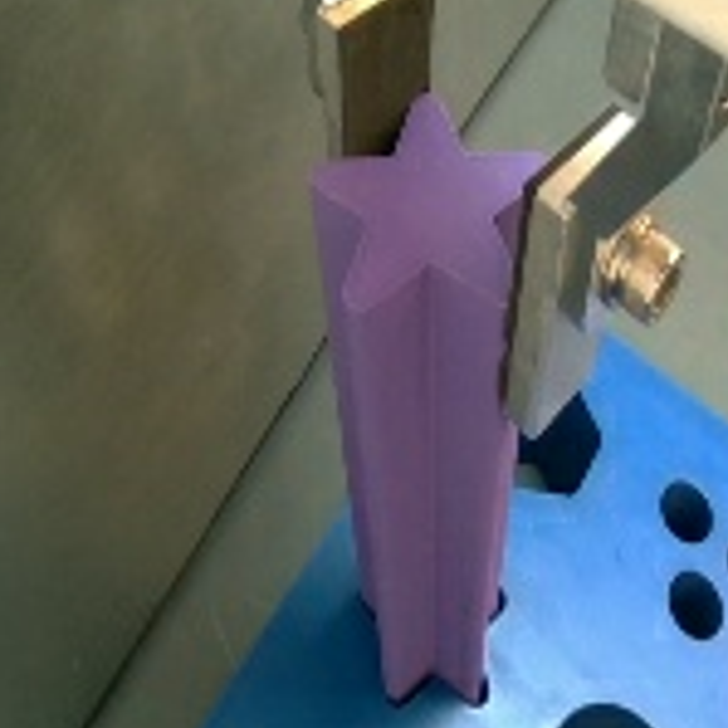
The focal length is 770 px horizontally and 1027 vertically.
- Compute the norm of the vector from pixel (x=476, y=608) to pixel (x=61, y=544). Use cm. Leave out the unit.
= 14.5
- How far does the camera sit from pixel (x=530, y=129) (cm)? Leave out the unit.
= 41.8
- Taking pixel (x=657, y=114) as the closer one, how much farther is pixel (x=276, y=637) (cm)? Leave out the unit.
= 13.4
- I'd like the distance from the camera to pixel (x=2, y=75). Use cm. Leave out the unit.
= 24.9
- the depth at pixel (x=476, y=608) (cm)? Leave out the unit.
= 18.6
